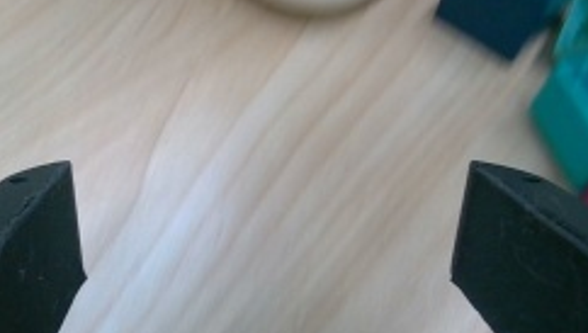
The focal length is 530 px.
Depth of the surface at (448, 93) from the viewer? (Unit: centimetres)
about 17.9 centimetres

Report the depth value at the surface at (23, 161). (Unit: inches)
about 6.2 inches

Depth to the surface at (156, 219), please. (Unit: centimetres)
about 14.9 centimetres

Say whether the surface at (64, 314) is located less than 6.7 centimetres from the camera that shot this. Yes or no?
no

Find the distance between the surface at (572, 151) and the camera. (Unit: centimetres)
about 15.6 centimetres

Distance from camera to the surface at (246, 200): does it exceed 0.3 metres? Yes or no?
no

